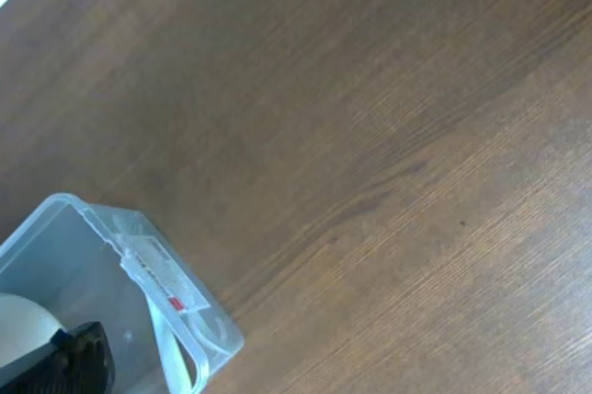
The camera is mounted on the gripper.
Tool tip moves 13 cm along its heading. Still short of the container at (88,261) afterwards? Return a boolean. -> true
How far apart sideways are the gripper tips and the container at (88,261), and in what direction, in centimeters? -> left: 24.8 cm
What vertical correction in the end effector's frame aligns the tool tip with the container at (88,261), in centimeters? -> down: 19.9 cm
